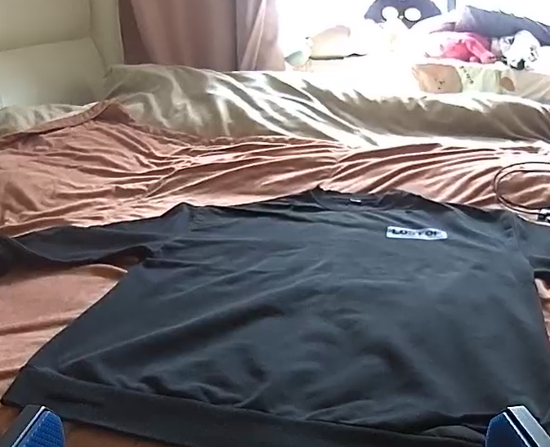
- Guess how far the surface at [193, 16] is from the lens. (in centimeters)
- Around 187.7cm.
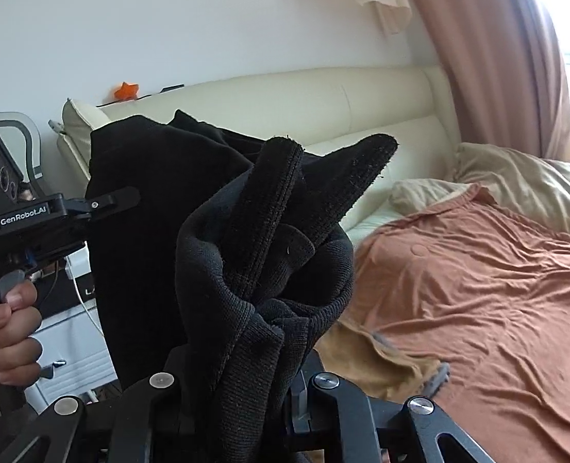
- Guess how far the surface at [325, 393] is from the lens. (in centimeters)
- Around 7.8cm.
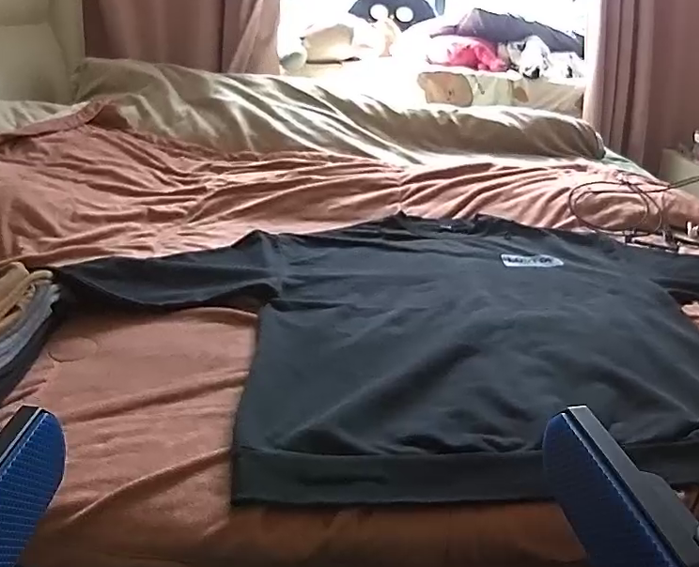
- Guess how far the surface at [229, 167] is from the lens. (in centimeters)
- Around 124.1cm.
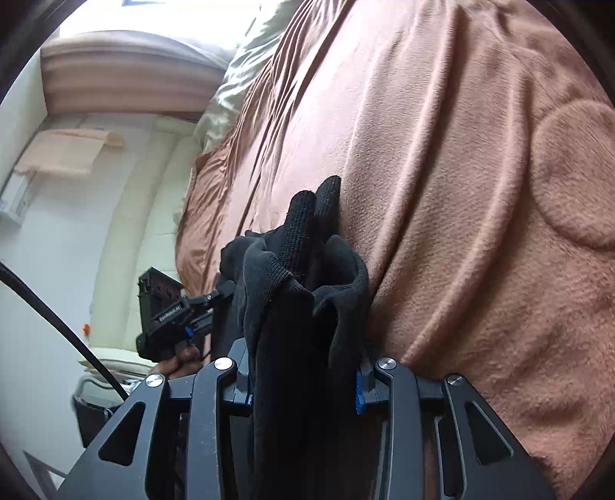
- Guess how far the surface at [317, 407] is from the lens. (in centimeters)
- Around 8.5cm.
